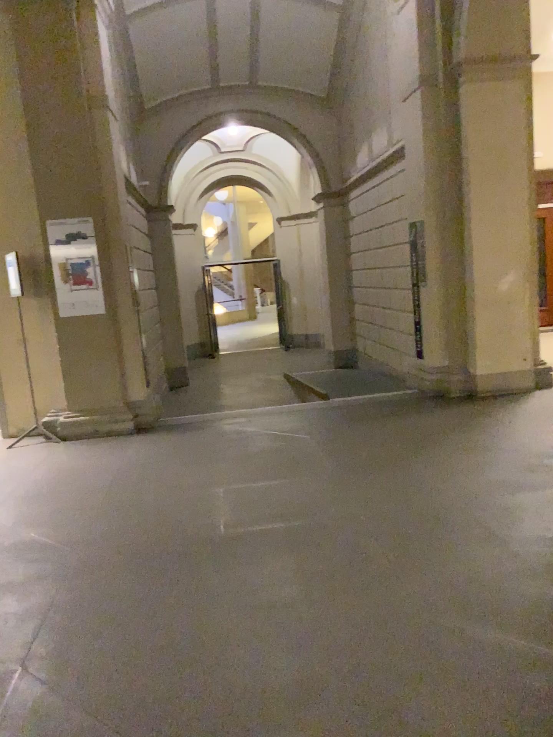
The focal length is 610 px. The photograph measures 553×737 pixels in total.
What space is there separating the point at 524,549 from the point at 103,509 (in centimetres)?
249

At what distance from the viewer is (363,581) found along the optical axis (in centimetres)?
276

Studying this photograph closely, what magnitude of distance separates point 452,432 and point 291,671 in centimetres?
314

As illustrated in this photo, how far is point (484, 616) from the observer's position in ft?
7.93

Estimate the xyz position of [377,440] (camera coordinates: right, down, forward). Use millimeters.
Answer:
(818, 642, 4902)

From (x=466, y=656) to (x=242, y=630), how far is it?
869 millimetres

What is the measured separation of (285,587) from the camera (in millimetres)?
2777

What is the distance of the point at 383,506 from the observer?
3586 mm

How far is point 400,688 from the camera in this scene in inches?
81.1

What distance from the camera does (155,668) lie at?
2285mm

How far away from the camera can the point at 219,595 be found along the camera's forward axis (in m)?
2.75

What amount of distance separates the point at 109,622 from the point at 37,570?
2.47 feet

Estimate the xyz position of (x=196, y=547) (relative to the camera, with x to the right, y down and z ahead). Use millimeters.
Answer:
(-423, 995, 3260)

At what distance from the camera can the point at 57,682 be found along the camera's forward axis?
7.38 ft

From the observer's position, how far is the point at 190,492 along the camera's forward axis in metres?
4.10

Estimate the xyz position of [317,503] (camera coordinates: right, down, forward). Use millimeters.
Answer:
(253, 873, 3721)
